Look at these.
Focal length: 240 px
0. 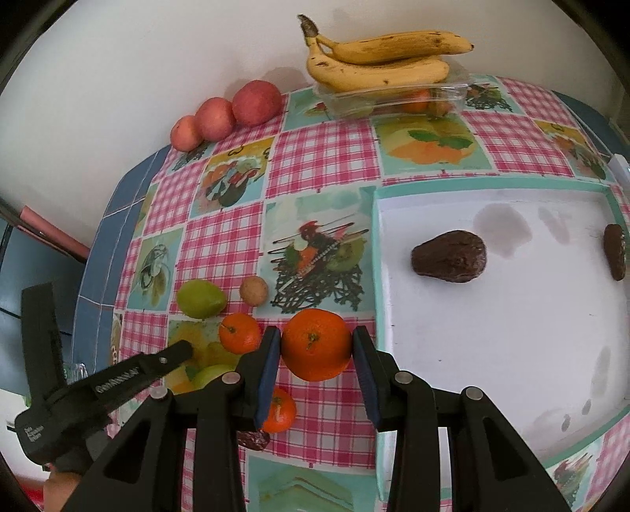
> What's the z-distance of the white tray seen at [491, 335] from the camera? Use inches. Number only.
5.5
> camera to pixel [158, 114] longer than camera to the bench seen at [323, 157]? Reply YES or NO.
YES.
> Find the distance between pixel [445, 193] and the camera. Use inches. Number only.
6.8
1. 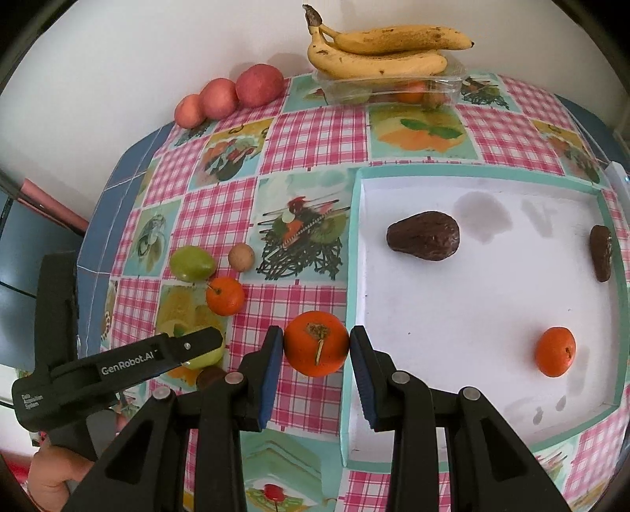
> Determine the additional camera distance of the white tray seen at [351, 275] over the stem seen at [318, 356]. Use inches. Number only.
2.2
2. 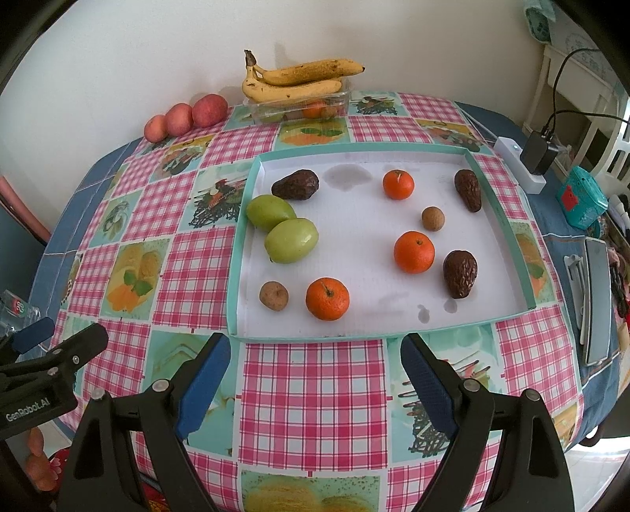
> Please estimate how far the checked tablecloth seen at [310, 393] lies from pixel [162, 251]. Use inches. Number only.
10.0
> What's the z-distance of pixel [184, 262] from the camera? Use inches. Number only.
10.3
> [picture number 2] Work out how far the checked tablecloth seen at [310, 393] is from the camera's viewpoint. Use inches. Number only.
7.3
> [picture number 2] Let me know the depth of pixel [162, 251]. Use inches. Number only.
10.9
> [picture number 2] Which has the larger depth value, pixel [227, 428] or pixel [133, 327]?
pixel [133, 327]
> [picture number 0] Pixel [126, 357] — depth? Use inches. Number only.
10.2
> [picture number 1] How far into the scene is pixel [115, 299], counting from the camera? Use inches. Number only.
11.5
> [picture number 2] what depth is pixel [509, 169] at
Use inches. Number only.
10.7
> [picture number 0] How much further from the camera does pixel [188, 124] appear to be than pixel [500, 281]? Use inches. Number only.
7.3
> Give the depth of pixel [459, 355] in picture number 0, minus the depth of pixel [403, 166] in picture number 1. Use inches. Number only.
-1.4
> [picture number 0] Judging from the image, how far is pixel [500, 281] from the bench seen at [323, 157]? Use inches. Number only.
8.4
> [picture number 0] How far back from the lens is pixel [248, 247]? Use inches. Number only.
9.5
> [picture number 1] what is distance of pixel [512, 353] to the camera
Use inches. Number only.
5.3
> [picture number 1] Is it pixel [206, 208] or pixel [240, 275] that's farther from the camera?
pixel [206, 208]
